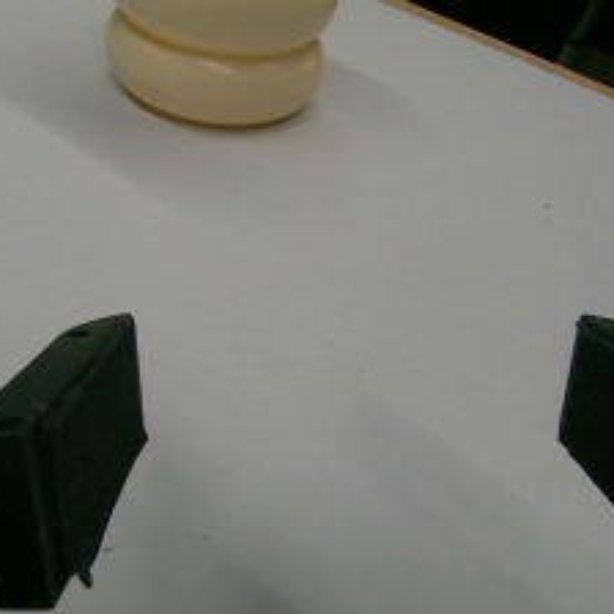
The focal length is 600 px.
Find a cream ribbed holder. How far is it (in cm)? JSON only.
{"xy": [215, 61], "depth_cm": 24.7}
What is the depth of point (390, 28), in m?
0.41
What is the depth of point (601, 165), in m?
0.32
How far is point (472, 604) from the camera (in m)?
0.14
